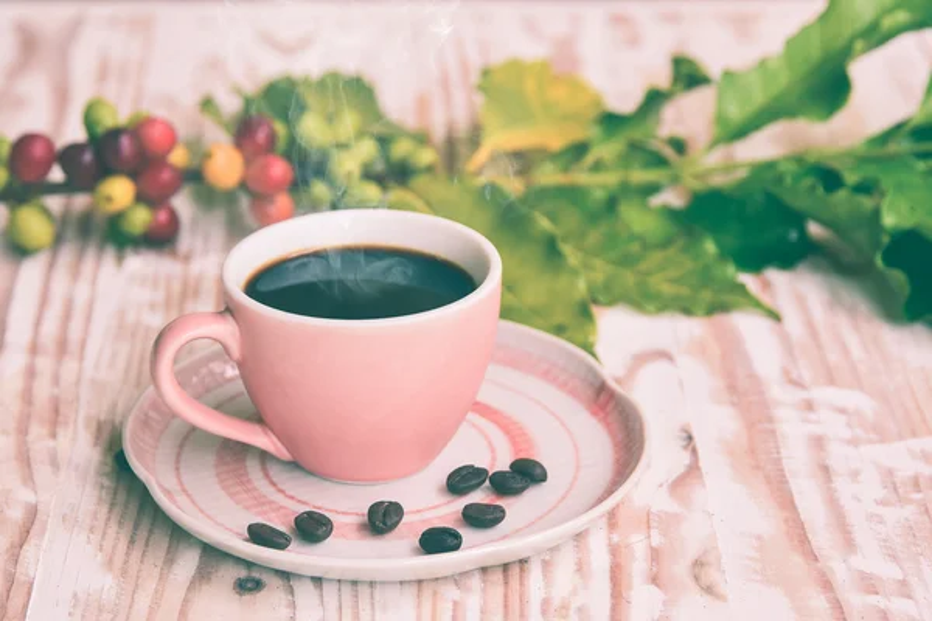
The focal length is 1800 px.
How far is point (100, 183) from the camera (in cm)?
62.2
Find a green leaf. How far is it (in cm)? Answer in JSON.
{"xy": [640, 253], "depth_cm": 59.7}
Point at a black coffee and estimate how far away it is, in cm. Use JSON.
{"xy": [359, 283], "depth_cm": 49.2}
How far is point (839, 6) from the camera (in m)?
0.61
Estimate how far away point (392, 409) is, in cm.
46.4
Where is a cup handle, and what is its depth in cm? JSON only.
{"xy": [190, 404], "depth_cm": 47.2}
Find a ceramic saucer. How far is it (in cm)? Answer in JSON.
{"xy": [496, 433], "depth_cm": 50.0}
